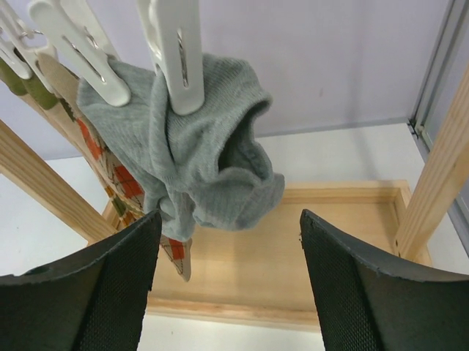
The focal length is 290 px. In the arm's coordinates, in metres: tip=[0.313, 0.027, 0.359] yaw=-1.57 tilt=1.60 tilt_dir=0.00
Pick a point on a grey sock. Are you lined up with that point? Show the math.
Grey sock: pixel (201, 157)
Spot straight below the gripper: (229, 216)
Offset right in the picture ≈ -0.002 m
Offset up in the picture ≈ 0.002 m
Picture right, in the arm's axes = (cos(yaw), sin(yaw)) = (cos(-1.57), sin(-1.57)) = (0.001, -1.000)
Picture up, in the arm's axes = (-sin(yaw), cos(yaw)) = (1.000, 0.001)
Move = offset right · picture right + offset up · picture up = -0.002 · (0.001, -1.000) + 0.002 · (1.000, 0.001) = (0.002, 0.002) m
Goal = tip + move = (0.313, 0.027) + (0.002, 0.002) = (0.315, 0.029) m
Distance to move = √(0.002² + 0.002²) = 0.003 m
Lined up (within 0.02 m)? 0.003 < 0.02, so yes
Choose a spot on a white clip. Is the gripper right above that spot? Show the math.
White clip: pixel (176, 51)
Spot straight below the gripper: (229, 216)
Offset right in the picture ≈ -0.002 m
Offset up in the picture ≈ 0.021 m
Picture right, in the arm's axes = (cos(yaw), sin(yaw)) = (cos(-1.57), sin(-1.57)) = (0.001, -1.000)
Picture up, in the arm's axes = (-sin(yaw), cos(yaw)) = (1.000, 0.001)
Move = offset right · picture right + offset up · picture up = -0.002 · (0.001, -1.000) + 0.021 · (1.000, 0.001) = (0.021, 0.002) m
Goal = tip + move = (0.313, 0.027) + (0.021, 0.002) = (0.334, 0.029) m
Distance to move = √(0.021² + 0.002²) = 0.021 m
Lined up (within 0.02 m)? 0.021 ≥ 0.02, so no
